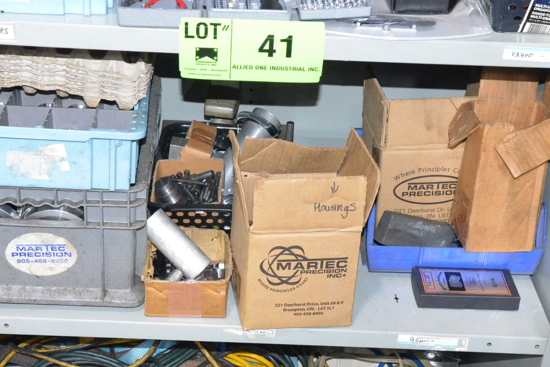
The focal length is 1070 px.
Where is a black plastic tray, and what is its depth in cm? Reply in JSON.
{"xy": [188, 211], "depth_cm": 167.4}
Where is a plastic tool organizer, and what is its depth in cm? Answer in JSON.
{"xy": [41, 140], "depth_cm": 149.0}
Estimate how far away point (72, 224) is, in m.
1.548
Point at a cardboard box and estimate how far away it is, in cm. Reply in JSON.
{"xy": [299, 230], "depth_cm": 148.2}
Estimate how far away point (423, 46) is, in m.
1.394
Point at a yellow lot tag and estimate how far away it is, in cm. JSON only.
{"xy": [252, 50], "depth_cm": 140.6}
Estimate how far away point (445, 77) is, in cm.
192.3
